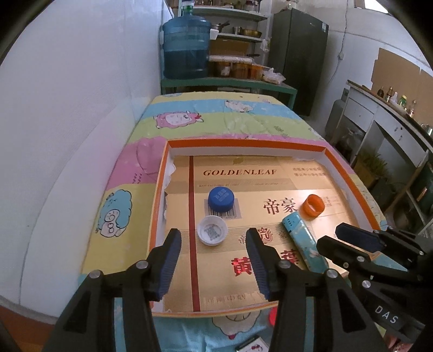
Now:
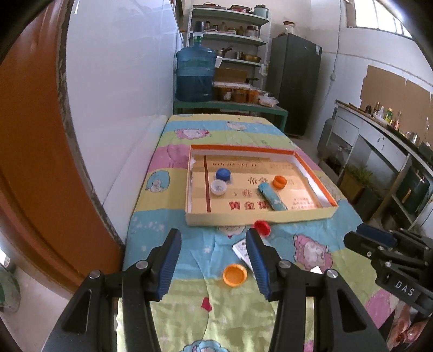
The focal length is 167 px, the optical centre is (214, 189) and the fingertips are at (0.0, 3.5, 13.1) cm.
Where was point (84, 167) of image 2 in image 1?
out of view
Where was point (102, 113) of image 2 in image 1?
out of view
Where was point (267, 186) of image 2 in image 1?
[297, 219]
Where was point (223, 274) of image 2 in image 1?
out of view
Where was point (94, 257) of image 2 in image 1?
out of view
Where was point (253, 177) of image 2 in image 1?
[273, 200]
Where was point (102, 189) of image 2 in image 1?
out of view
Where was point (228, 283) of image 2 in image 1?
out of view
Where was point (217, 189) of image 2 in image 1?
[210, 236]
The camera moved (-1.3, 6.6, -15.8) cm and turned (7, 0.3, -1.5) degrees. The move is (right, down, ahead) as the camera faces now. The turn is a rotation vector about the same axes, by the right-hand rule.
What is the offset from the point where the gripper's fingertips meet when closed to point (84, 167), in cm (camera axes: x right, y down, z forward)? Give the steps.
Match in image 1: out of view, so can't triangulate
Estimated depth: about 13.4 cm
Right of the camera: about -13.5 cm
Down from the camera: about -2.3 cm
Offset = (right, down, depth) - fingertips = (-13.5, -2.3, 13.4) - (0.0, 3.5, 13.1) = (-13.5, -5.8, 0.3) cm
Between the fingers? no
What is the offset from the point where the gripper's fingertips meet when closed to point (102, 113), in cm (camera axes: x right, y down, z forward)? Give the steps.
Match in image 1: out of view, so can't triangulate
Estimated depth: about 15.6 cm
Right of the camera: about -13.9 cm
Down from the camera: about -9.4 cm
Offset = (right, down, depth) - fingertips = (-13.9, -9.4, 15.6) - (0.0, 3.5, 13.1) = (-13.9, -12.9, 2.5) cm
Between the fingers? no
